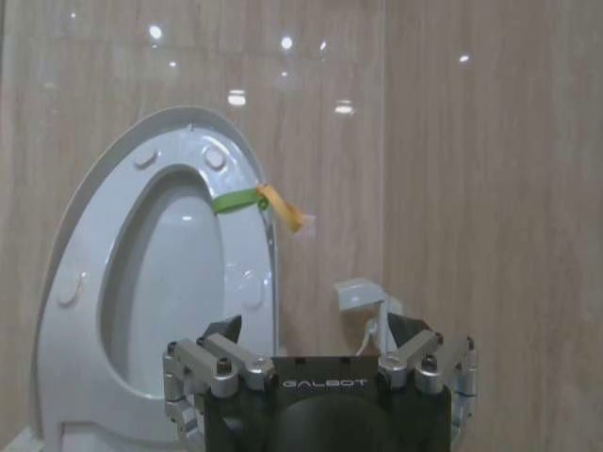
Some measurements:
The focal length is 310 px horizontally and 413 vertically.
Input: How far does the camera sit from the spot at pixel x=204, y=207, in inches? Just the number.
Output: 23.5
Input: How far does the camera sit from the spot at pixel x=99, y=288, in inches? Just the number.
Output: 19.6
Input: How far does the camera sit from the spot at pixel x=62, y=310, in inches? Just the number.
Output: 19.0
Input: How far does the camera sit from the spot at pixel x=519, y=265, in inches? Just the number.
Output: 14.3
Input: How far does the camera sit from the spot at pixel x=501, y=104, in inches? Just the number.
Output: 15.8
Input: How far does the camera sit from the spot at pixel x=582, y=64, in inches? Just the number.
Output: 11.5
